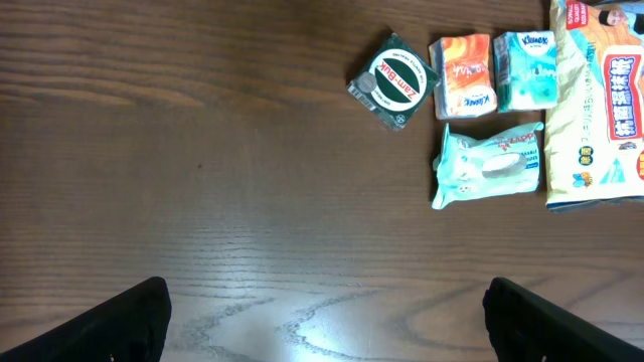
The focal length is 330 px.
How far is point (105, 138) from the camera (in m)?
0.28
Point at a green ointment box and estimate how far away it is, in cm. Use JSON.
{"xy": [394, 83], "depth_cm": 29.5}
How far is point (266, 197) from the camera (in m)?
0.31
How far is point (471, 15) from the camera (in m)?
0.33
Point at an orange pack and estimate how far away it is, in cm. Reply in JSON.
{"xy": [459, 54], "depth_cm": 29.7}
